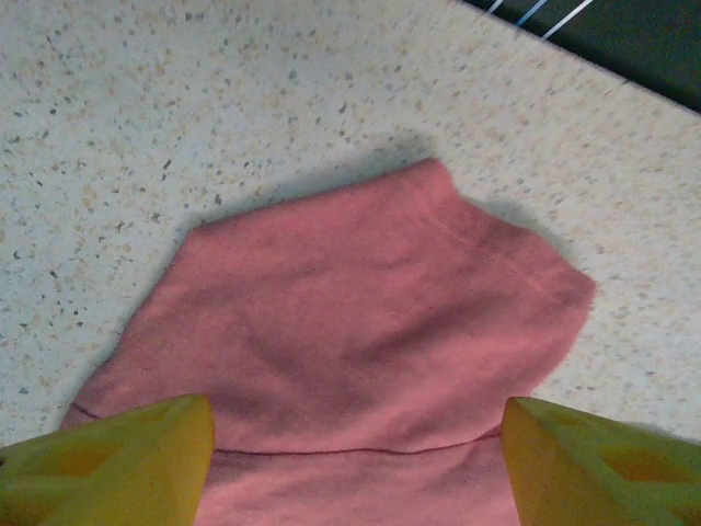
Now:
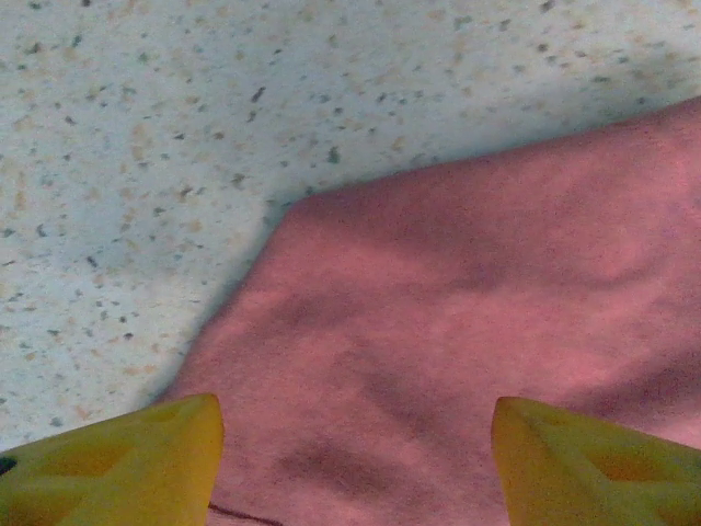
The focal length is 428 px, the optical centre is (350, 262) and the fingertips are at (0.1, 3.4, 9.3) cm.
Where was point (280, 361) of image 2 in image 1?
[188, 331]
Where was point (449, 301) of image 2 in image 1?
[296, 285]
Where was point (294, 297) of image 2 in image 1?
[195, 288]
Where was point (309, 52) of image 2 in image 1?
[199, 138]
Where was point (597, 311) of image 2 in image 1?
[387, 284]
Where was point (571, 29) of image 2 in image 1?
[357, 122]
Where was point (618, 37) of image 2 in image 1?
[385, 126]
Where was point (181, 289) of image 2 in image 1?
[118, 289]
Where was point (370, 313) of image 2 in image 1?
[246, 296]
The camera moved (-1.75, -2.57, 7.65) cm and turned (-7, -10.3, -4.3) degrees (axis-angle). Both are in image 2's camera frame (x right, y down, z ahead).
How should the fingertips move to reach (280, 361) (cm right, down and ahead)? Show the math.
Same point in image 1: (188, 331)
Lens distortion: small
With the camera's turn undone = (188, 331) rotated by (7, 10.3, 4.3) degrees = (270, 267)
Shift in y = 267 - 361 = -94 px
Pixels from centre = 267 - 262 = 5 px
Depth = (focal length * move down - pixels from centre * move ahead) / shift = (428 * (-2.57) - 5 * 7.65) / (-94) = (-1099.96 - 38.25) / (-94) = -1138.21 / (-94) = 12.1 cm
Right of the camera = (x - centre x) * depth / focal length = (280 - 350) * 12.1 / 428 = -2.0 cm
Down from the camera = (y - centre y) * depth / focal length = (361 - 262) * 12.1 / 428 = 2.8 cm
From the fingertips = (right, down, depth) - fingertips = (-2.0, 2.8, 12.1) - (0.1, 3.4, 9.3) = (-2.1, -0.6, 2.8) cm
Would closing now pinch that exact spot? no
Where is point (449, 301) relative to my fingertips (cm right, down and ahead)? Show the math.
Same point in image 1: (296, 285)
Lens distortion: small
With the camera's turn undone = (296, 285) rotated by (7, 10.3, 4.3) degrees = (374, 231)
Shift in x = 374 - 449 = -75 px
Pixels from centre = 374 - 350 = 24 px
Depth = (focal length * move right - pixels from centre * move ahead) / shift = (428 * (-1.75) - 24 * 7.65) / (-75) = (-749 - 183.6) / (-75) = -932.6 / (-75) = 12.4 cm
Right of the camera = (x - centre x) * depth / focal length = (449 - 350) * 12.4 / 428 = 2.9 cm
Down from the camera = (y - centre y) * depth / focal length = (301 - 262) * 12.4 / 428 = 1.1 cm
From the fingertips = (right, down, depth) - fingertips = (2.9, 1.1, 12.4) - (0.1, 3.4, 9.3) = (2.8, -2.3, 3.1) cm
Would closing now pinch that exact spot? no
